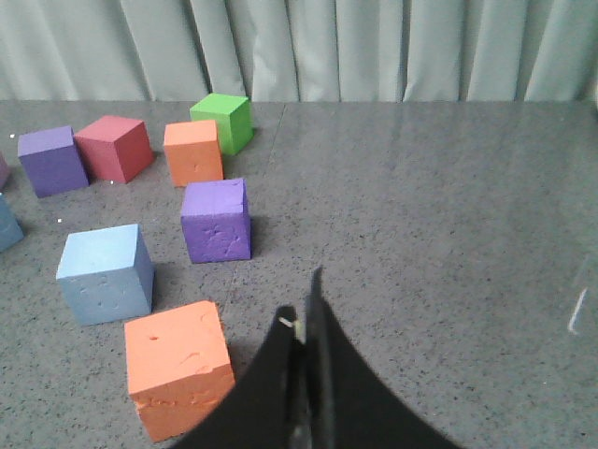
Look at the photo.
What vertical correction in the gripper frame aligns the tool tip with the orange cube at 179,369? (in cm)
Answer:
12.3 centimetres down
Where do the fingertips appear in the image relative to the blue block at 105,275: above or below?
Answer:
below
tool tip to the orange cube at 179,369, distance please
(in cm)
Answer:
20.1 centimetres
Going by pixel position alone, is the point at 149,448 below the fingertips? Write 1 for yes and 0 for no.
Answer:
1
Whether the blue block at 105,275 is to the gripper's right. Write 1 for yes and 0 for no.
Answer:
0
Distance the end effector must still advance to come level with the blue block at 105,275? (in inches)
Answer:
9.2 inches
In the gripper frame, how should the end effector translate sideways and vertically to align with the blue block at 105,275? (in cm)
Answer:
16.0 centimetres left, 10.8 centimetres down
